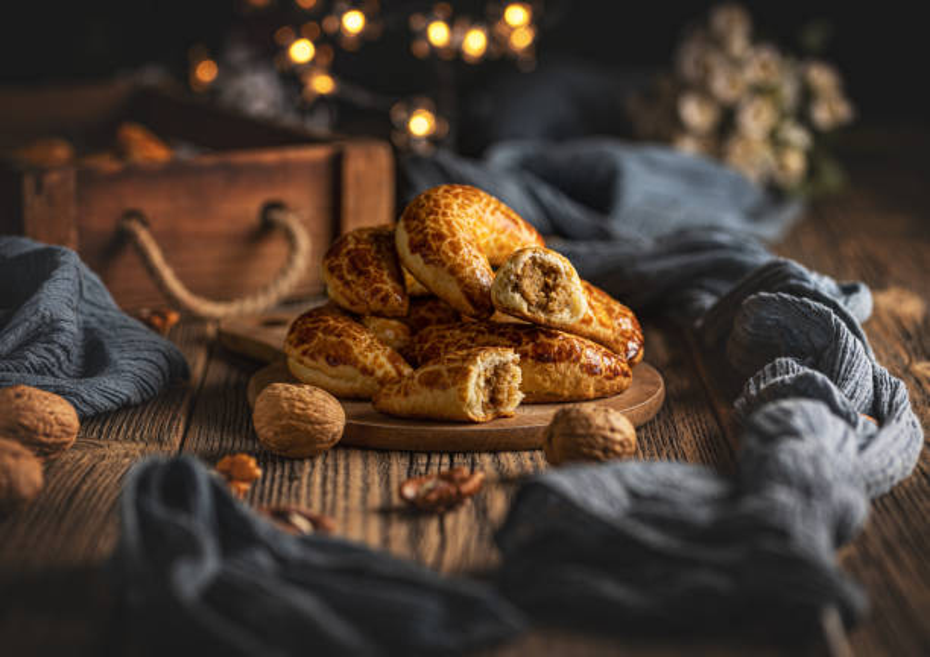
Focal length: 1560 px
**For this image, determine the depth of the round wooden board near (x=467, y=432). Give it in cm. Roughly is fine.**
~65 cm.

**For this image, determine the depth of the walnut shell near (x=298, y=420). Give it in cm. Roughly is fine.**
~64 cm.

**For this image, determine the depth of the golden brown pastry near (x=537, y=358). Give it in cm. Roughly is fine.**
~66 cm.

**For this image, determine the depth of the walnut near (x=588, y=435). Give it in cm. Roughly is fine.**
~61 cm.

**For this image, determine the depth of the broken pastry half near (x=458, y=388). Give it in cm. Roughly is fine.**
~64 cm.

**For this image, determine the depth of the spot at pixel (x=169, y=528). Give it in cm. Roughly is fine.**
~53 cm.

